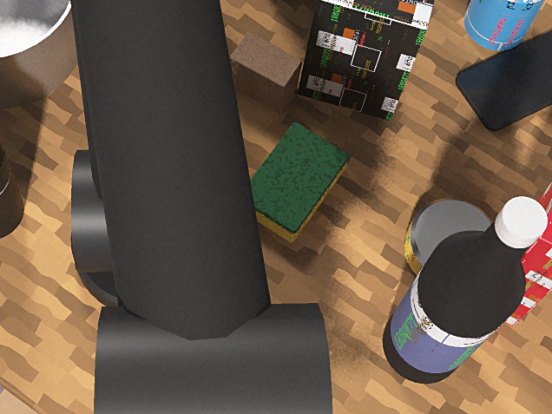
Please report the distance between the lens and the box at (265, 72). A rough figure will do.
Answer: 96cm.
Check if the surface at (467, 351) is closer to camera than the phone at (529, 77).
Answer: Yes.
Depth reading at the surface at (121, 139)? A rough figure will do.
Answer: 50cm.
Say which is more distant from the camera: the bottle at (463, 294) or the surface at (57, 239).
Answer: The surface at (57, 239).
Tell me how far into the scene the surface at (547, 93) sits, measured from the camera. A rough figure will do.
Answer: 103cm.
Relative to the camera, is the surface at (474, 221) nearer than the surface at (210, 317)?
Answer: No.
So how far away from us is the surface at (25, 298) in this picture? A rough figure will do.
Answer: 90cm.
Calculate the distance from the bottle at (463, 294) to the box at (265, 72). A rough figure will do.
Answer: 34cm.
